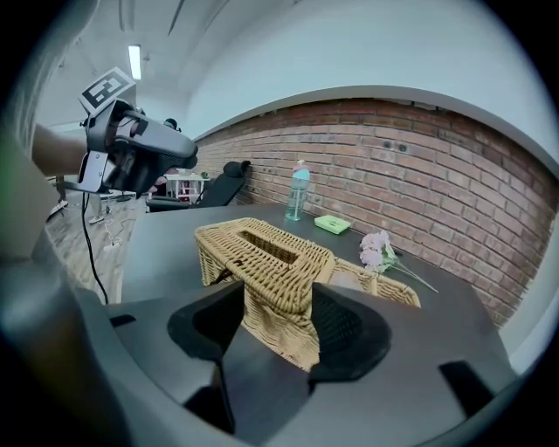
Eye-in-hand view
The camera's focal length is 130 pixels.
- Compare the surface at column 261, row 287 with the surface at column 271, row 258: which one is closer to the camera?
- The surface at column 261, row 287
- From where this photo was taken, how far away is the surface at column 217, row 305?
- 6.2 cm
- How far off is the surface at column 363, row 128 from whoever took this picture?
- 50.7 cm
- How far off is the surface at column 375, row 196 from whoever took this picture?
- 53.5 cm
